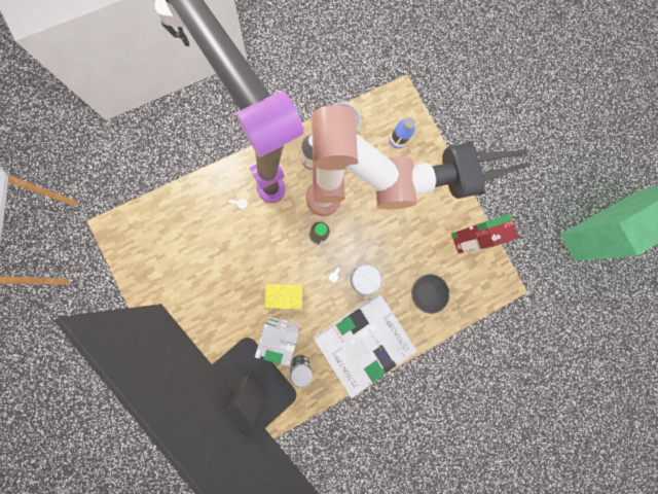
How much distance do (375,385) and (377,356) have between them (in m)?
0.961

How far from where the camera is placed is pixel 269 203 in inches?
40.05

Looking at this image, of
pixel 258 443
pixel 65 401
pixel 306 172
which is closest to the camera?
pixel 258 443

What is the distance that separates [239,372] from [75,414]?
4.090 feet

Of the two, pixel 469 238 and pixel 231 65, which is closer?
pixel 231 65

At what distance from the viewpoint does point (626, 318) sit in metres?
1.957

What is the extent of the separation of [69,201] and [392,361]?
5.468ft

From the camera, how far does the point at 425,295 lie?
1.031 m

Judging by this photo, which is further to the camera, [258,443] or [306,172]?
[306,172]

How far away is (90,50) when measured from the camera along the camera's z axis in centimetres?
140.4

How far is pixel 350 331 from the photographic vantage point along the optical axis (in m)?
0.933

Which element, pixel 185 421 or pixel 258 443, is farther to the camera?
pixel 258 443

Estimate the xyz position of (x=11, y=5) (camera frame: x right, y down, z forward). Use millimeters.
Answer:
(-1090, -828, 1234)

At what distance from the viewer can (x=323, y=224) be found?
0.909 m

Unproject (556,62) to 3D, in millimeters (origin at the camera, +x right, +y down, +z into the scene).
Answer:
(1325, -1074, 2089)

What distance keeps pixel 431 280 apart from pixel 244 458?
0.658 meters

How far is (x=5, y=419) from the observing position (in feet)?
5.351

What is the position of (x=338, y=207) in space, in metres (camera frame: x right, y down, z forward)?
(0.027, -0.111, 1.008)

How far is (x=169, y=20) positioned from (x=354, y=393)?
0.943m

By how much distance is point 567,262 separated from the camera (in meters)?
1.960

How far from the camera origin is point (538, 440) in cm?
184.1

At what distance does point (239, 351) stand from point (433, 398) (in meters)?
1.248

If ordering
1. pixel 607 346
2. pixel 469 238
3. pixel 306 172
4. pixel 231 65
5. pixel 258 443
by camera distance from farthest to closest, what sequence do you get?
pixel 607 346 → pixel 306 172 → pixel 469 238 → pixel 258 443 → pixel 231 65
